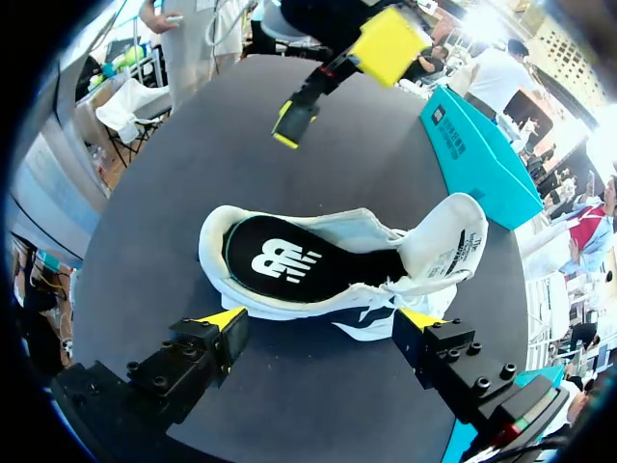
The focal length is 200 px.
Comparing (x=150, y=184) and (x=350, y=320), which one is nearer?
(x=350, y=320)

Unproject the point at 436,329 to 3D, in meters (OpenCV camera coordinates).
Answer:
(0.048, 0.039, 0.070)

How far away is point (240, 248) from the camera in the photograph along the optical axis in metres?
0.13

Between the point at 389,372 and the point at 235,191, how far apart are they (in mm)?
314

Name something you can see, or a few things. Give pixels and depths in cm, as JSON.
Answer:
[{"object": "shoe", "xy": [328, 280], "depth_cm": 16.0}]

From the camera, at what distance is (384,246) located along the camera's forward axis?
0.16 meters

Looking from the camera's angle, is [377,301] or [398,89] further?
[398,89]

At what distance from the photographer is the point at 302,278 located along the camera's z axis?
6.06 inches

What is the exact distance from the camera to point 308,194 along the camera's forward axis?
283mm

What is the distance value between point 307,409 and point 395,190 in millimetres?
348

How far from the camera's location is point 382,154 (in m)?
0.36

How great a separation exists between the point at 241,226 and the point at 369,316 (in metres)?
0.13

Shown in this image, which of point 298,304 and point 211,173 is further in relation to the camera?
point 211,173

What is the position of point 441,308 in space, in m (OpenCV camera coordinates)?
(0.134, 0.080, 0.191)

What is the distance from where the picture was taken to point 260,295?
0.13 metres

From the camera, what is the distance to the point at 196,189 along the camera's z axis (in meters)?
0.24

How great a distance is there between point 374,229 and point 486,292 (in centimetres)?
33.3

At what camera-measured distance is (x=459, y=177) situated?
1.125 feet
